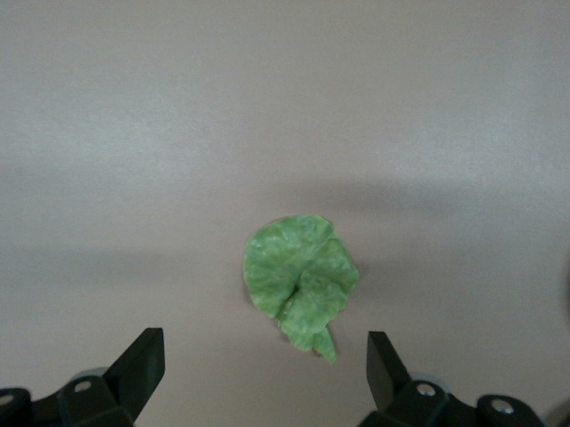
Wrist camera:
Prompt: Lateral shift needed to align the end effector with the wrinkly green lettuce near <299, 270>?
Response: 0.022 m right to line up with the wrinkly green lettuce near <299, 270>.

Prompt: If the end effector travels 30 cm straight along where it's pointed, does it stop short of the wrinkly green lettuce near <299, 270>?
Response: No.

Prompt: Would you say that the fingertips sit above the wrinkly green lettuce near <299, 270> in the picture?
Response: No.

